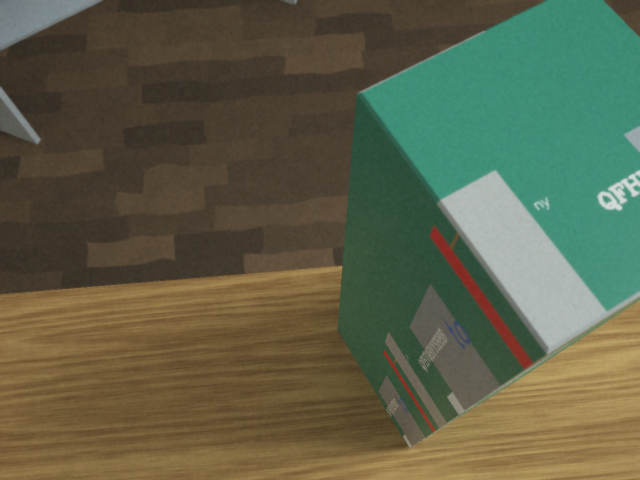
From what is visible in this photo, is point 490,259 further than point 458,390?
No

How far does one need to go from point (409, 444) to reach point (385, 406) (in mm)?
21

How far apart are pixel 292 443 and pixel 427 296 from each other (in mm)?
174

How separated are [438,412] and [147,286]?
0.188 m

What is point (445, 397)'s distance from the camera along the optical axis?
8.06 inches

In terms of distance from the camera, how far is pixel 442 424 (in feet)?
0.743

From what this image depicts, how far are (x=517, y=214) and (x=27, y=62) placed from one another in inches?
63.31

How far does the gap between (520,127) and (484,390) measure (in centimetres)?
6.9

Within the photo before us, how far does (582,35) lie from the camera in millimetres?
150

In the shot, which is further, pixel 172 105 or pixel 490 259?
pixel 172 105

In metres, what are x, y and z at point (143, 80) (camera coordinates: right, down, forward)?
(-0.411, -0.372, 1.481)

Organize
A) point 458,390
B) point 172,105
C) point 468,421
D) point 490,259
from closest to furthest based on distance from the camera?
point 490,259, point 458,390, point 468,421, point 172,105

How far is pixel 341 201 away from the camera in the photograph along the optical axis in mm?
1357

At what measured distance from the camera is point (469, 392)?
0.586 ft

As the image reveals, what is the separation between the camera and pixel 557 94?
0.144 m

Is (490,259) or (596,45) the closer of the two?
(490,259)

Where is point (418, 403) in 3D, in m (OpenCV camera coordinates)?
(0.038, 0.063, 0.245)

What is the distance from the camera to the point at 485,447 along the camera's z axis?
12.39 inches

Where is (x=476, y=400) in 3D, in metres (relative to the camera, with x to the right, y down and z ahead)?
(0.043, 0.045, 0.176)

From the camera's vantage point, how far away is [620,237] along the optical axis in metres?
0.130

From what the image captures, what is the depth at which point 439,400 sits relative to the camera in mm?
214

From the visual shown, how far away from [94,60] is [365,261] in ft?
4.818

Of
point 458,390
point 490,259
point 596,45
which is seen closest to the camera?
point 490,259
